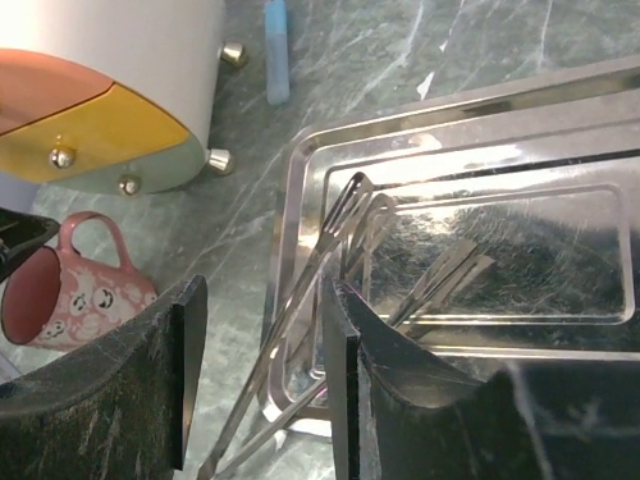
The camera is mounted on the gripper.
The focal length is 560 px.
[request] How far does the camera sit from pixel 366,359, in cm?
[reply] I'd say 8.8cm.
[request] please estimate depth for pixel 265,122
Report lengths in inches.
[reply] That's 21.4in.
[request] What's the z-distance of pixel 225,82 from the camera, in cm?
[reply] Depth: 59.1cm.
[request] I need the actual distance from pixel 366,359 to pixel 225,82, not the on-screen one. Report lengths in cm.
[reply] Straight line: 54.9cm.
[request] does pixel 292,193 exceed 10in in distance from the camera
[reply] yep
